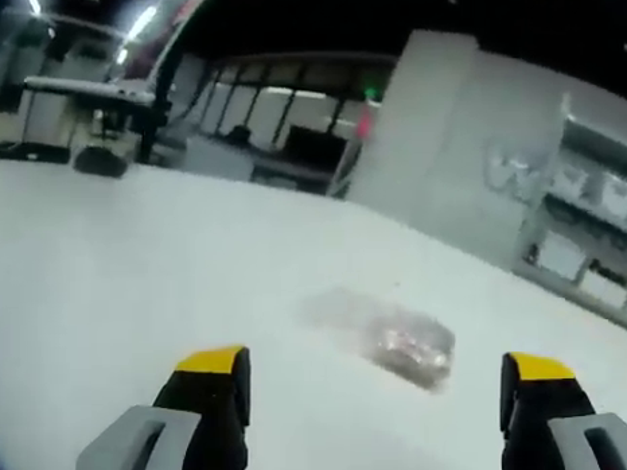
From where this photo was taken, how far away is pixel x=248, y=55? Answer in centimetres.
Somewhere near 461.0 centimetres.
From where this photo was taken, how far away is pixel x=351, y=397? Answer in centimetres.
Somewhere near 14.6 centimetres.
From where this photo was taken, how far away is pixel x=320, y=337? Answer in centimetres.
Somewhere near 20.0 centimetres.
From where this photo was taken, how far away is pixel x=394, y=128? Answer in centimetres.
Somewhere near 255.8 centimetres.
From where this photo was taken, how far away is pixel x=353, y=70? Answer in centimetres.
Somewhere near 341.4 centimetres.
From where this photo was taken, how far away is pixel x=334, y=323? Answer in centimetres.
Somewhere near 22.5 centimetres.
